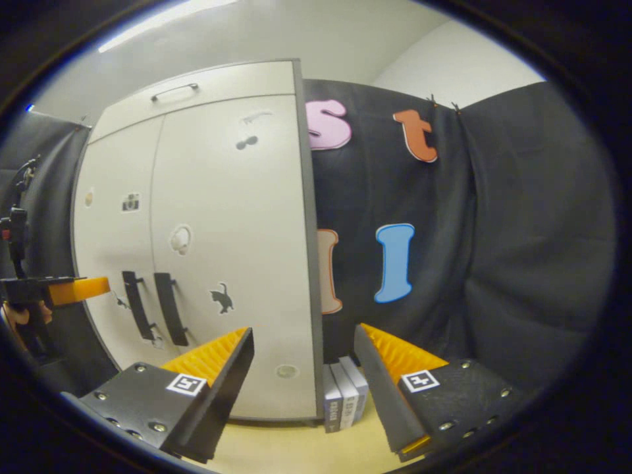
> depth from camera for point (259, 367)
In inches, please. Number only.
11.8
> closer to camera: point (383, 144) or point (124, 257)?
point (124, 257)
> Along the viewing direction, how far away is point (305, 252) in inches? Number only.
11.9
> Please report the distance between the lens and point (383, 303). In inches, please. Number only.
27.9
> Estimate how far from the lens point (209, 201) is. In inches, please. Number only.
10.9
